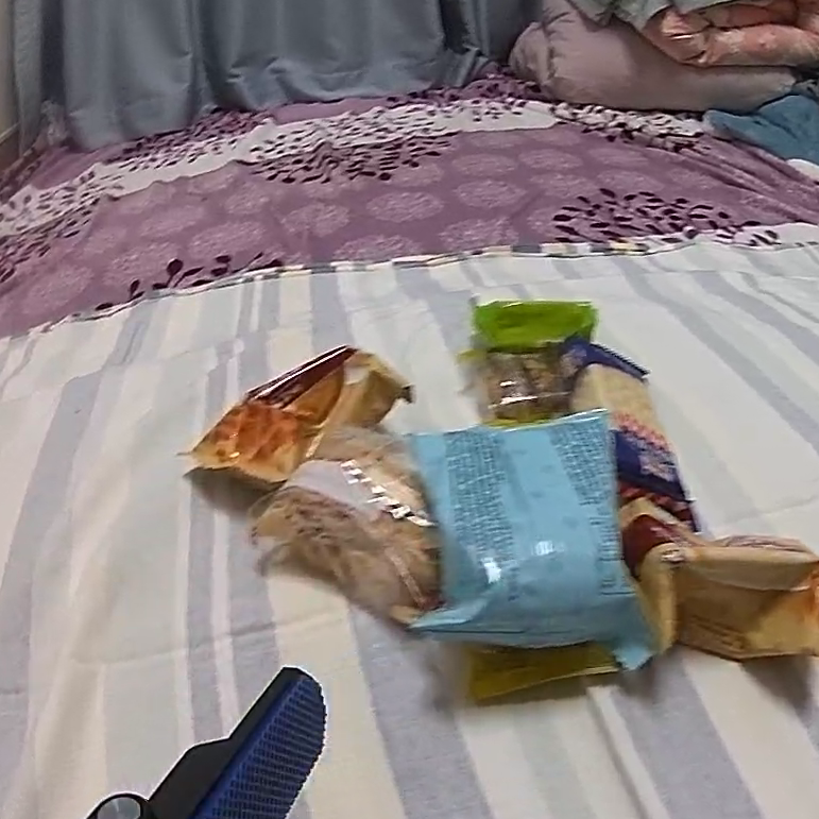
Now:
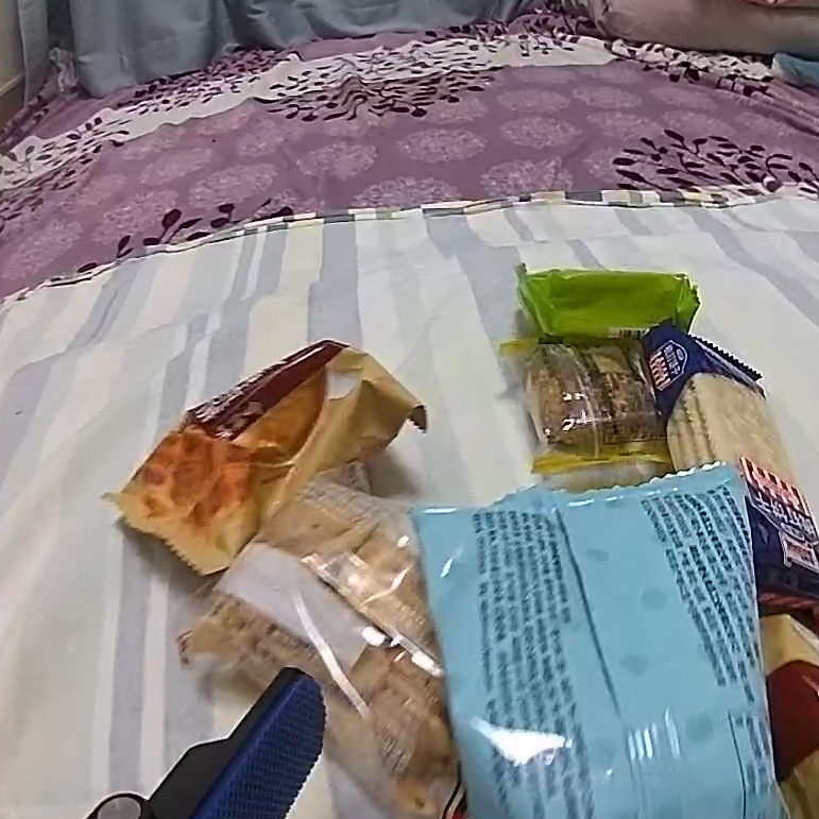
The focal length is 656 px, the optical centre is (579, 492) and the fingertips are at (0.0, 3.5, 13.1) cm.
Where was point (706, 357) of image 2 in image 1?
[601, 355]
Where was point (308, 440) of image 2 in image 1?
[333, 410]
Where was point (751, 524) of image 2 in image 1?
[616, 443]
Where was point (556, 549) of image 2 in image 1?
[495, 448]
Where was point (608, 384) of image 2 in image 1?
[533, 375]
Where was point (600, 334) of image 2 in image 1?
[530, 344]
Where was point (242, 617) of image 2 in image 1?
[301, 503]
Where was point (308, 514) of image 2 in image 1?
[341, 445]
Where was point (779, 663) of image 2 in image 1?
[632, 517]
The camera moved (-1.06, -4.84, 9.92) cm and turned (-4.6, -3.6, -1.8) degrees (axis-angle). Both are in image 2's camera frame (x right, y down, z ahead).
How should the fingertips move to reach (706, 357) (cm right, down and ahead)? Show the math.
In image 1: (601, 355)
Lens distortion: too large to triangulate
Depth by eye ≈ 22.2 cm
Right of the camera ≈ 4.4 cm
Down from the camera ≈ -4.7 cm
From the fingertips = (right, down, depth) − fingertips = (4.4, -4.7, 22.2) − (0.0, 3.5, 13.1) = (4.4, -8.2, 9.1) cm
Is that point where the fingertips would close? no
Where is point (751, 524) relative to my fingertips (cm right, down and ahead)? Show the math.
In image 1: (616, 443)
Lens distortion: small
Without the rotation = (616, 443) rotated by (4.6, 3.6, 1.8) degrees = (660, 391)
Parallax in y = 391 − 524 = -133 px
Pixels from centre = 391 − 492 = -101 px
Depth = (focal length × move down − pixels from centre × move ahead) / parallax = (656 × (-4.84) − (-101) × 9.92) / (-133) = (-3175.04 − (-1001.92)) / (-133) = -2173.12 / (-133) = 16.3 cm
Right of the camera = (x − centre x) × depth / focal length = (751 − 579) × 16.3 / 656 = 4.3 cm
Down from the camera = (y − centre y) × depth / focal length = (524 − 492) × 16.3 / 656 = 0.8 cm
From the fingertips = (right, down, depth) − fingertips = (4.3, 0.8, 16.3) − (0.0, 3.5, 13.1) = (4.3, -2.7, 3.2) cm
Is that point where the fingertips would close? no
